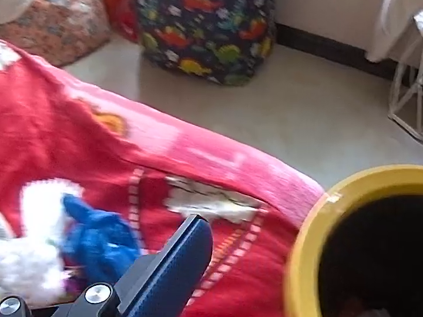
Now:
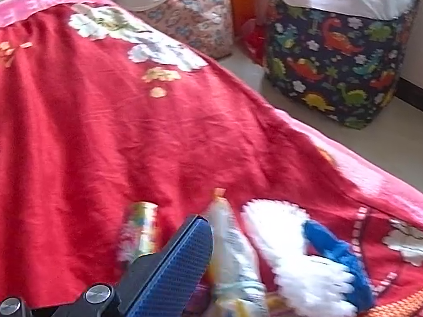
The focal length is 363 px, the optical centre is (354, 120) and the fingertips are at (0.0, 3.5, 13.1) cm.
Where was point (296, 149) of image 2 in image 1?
[71, 121]
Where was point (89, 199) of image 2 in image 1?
out of view
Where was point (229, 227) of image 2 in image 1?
out of view
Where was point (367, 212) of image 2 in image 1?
[142, 174]
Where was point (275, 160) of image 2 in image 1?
[56, 137]
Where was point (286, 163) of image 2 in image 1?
[62, 138]
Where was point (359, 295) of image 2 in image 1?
[102, 270]
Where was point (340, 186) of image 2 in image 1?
[115, 150]
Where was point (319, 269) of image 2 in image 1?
[25, 246]
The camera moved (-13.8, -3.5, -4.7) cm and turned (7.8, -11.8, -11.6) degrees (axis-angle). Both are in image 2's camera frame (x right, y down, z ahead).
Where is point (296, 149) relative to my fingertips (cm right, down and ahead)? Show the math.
Match in image 1: (71, 121)
Lens distortion: too large to triangulate
Estimated depth ≈ 34.3 cm
Right of the camera = (x - centre x) × depth / focal length = (296 - 354) × 34.3 / 363 = -5.5 cm
Down from the camera = (y - centre y) × depth / focal length = (149 - 120) × 34.3 / 363 = 2.7 cm
From the fingertips = (right, down, depth) - fingertips = (-5.5, 2.7, 34.3) - (0.0, 3.5, 13.1) = (-5.5, -0.8, 21.2) cm
Is that point where the fingertips would close? no
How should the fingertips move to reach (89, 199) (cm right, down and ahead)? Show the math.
Match in image 1: out of view, so can't triangulate
Estimated depth ≈ 22.2 cm
Right of the camera ≈ -20.8 cm
Down from the camera ≈ 6.2 cm
From the fingertips = (right, down, depth) - fingertips = (-20.8, 6.2, 22.2) - (0.0, 3.5, 13.1) = (-20.8, 2.7, 9.1) cm
Is that point where the fingertips would close? no
